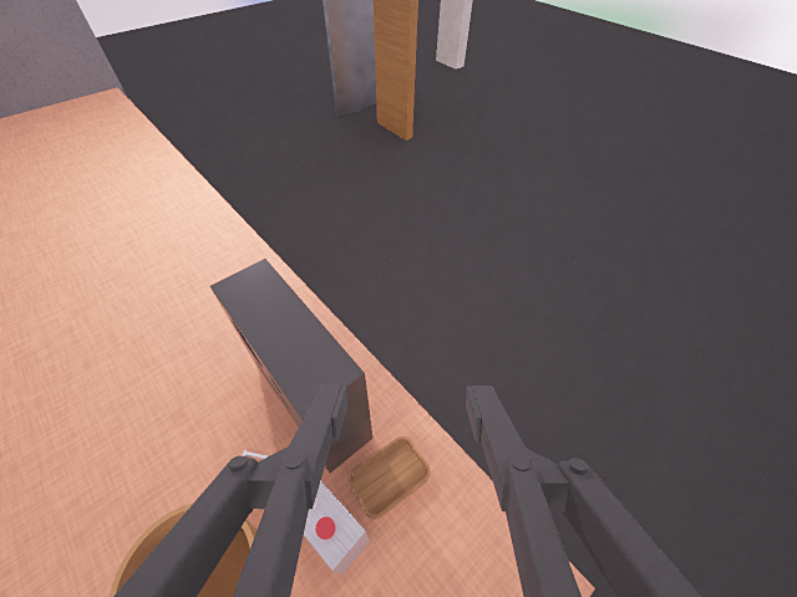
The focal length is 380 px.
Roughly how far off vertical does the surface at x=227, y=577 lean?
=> 90 deg
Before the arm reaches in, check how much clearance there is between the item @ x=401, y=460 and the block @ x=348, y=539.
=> 0.014 metres
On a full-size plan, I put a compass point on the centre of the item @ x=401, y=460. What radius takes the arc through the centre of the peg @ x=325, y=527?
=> 0.077 metres
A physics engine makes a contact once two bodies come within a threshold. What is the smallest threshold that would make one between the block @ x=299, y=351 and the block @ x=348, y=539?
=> 0.021 metres
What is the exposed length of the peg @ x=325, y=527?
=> 0.007 metres
